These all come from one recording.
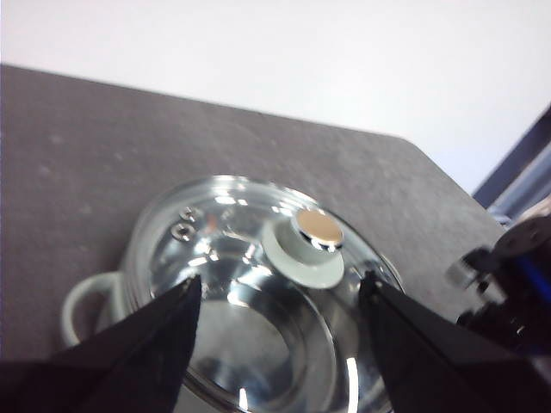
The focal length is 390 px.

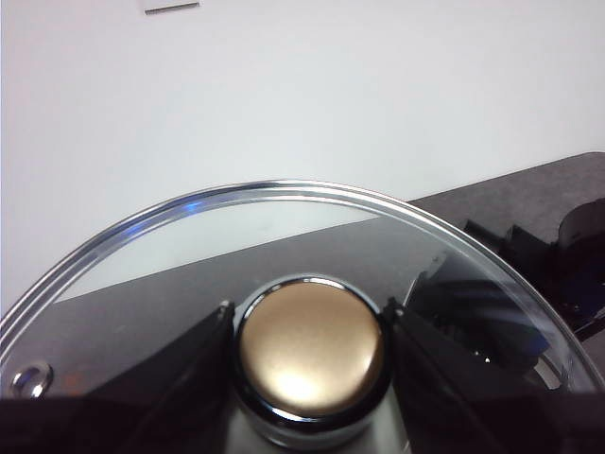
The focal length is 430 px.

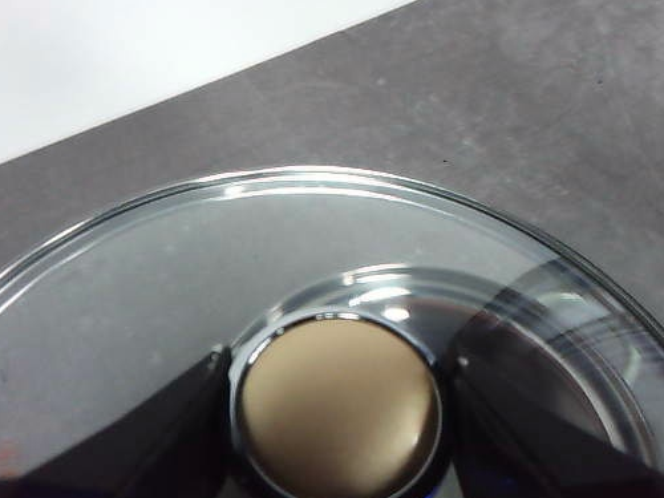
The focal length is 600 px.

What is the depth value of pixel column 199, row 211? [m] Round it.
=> 0.21 m
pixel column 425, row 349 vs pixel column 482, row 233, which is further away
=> Pixel column 482, row 233
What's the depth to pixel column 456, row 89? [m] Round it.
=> 0.73 m
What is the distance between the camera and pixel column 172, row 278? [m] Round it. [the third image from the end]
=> 0.32 m
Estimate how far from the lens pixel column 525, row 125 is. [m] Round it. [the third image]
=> 0.67 m
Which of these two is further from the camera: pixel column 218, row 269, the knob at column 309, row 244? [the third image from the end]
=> Pixel column 218, row 269
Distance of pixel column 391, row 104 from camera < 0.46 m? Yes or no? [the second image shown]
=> No
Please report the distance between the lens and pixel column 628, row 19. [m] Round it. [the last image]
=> 0.79 m
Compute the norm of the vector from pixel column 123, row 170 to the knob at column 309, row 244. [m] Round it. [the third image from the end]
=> 0.37 m
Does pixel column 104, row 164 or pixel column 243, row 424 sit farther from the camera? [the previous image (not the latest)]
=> Pixel column 104, row 164
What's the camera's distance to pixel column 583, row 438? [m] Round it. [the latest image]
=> 0.09 m
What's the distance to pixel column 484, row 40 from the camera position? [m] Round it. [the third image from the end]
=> 1.04 m
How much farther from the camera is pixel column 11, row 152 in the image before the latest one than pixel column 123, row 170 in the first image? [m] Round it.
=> 0.16 m
